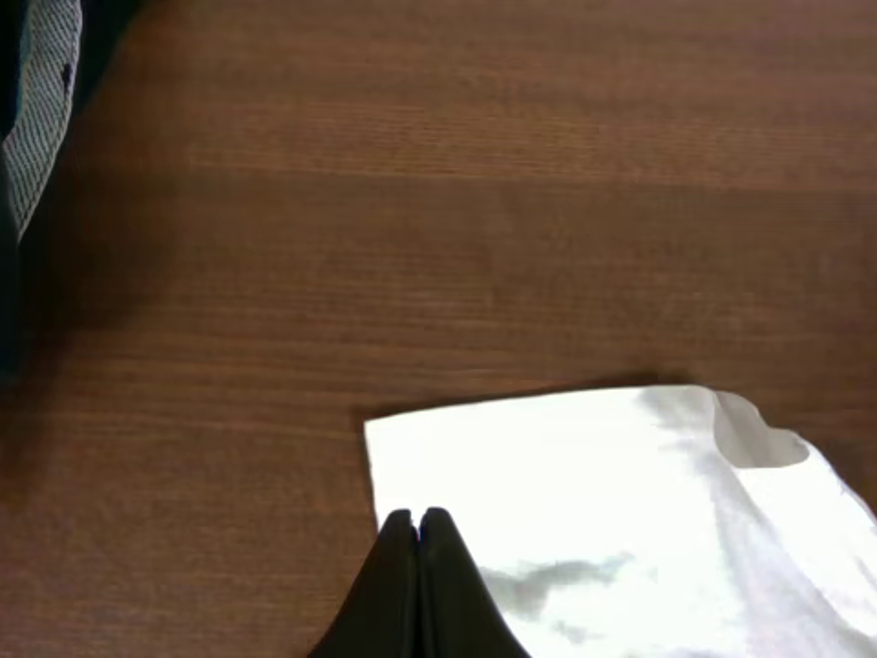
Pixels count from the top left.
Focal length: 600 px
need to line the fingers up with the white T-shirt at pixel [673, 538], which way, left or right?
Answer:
Right, judging by the image.
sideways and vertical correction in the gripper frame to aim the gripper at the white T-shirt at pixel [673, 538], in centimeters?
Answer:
You'd move 8.4 cm right and 7.8 cm down.
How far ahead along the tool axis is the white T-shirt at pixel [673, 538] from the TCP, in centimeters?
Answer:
7.7 cm ahead.
